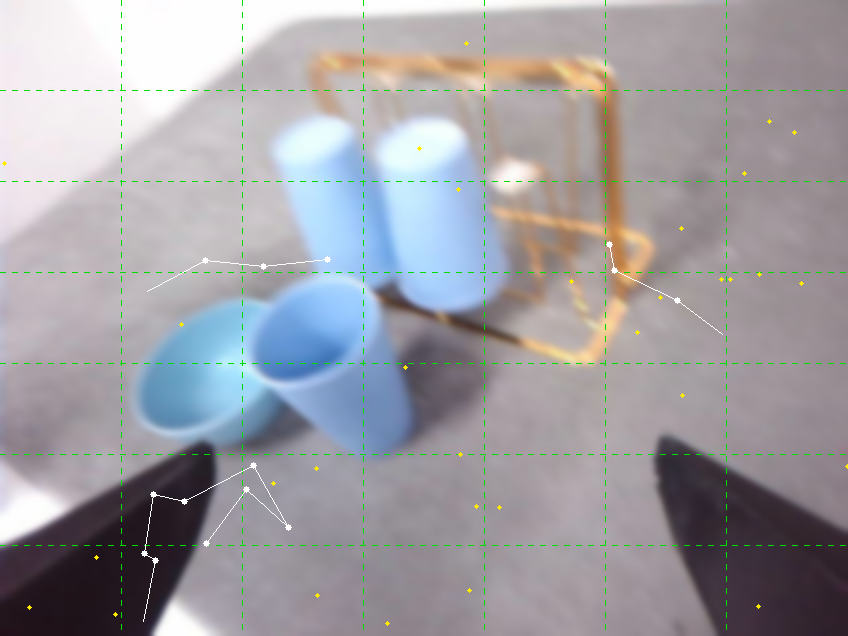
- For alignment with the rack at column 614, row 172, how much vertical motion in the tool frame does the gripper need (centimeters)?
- In the end effector frame, the vertical misalignment between the approach axis and the rack at column 614, row 172 is 2.3 cm up.
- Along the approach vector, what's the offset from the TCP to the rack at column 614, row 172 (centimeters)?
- The rack at column 614, row 172 lies ahead of the gripper tips, along the gripper axis, by 25.8 cm.
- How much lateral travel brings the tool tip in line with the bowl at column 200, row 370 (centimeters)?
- Taken left-right from the claw, the bowl at column 200, row 370 is located 18.6 cm left.
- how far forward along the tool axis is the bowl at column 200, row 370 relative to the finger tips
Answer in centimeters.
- The approach-axis offset between the TCP and the bowl at column 200, row 370 is 32.5 cm.
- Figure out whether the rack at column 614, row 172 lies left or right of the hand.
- To line up with the rack at column 614, row 172, the gripper must shift right.
